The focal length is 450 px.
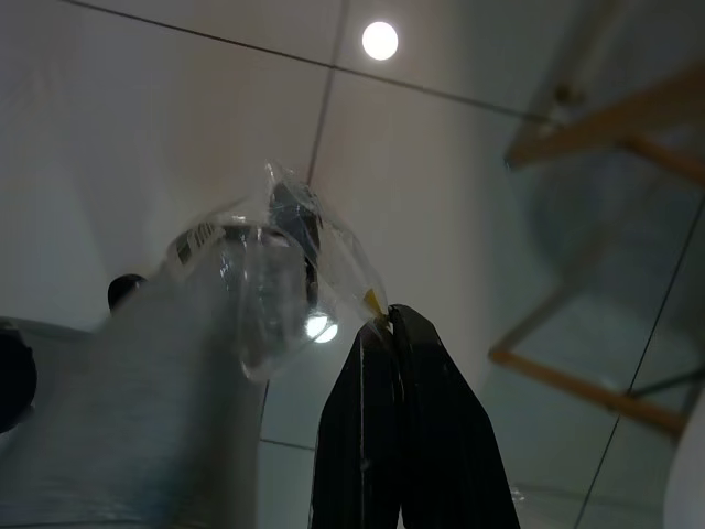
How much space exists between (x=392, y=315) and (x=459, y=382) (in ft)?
0.083

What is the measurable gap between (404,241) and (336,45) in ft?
0.946

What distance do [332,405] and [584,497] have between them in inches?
34.44

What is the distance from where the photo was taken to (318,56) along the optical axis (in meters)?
0.614

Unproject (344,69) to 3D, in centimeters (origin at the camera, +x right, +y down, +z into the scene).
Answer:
(-0.9, -26.3, 61.7)

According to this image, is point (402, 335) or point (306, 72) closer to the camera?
point (402, 335)

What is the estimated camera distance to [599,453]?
29.18 inches

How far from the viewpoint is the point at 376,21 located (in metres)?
0.610

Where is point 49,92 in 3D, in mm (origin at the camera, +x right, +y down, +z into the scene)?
(-417, -232, 617)

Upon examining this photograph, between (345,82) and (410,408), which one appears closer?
(410,408)

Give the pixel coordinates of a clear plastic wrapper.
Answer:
(264, 277)

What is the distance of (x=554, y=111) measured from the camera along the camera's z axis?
63.0cm

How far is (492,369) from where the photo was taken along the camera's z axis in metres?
0.678

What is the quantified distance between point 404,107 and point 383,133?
46mm

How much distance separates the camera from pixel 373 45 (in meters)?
0.613

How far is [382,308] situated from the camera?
0.353 feet

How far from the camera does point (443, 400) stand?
7.3 centimetres
